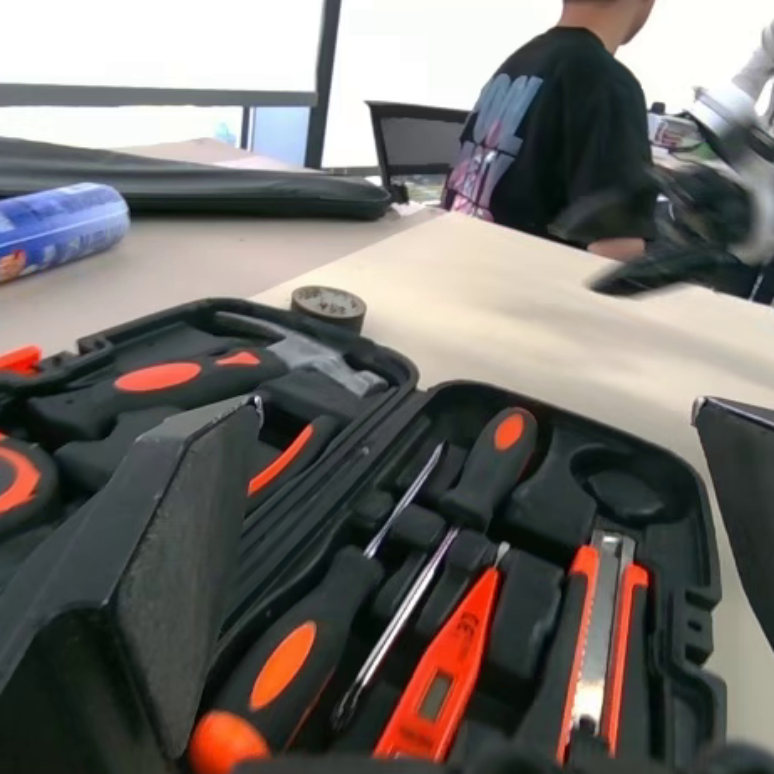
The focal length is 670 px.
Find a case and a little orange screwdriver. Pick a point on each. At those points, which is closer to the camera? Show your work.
Case: at (161, 567), depth ≈ 6.7 cm
Little orange screwdriver: at (429, 714), depth ≈ 18.3 cm
Compare the depths: 6.7 < 18.3
Closer to the camera: case
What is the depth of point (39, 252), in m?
0.424
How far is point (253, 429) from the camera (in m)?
0.103
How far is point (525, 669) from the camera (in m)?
0.208
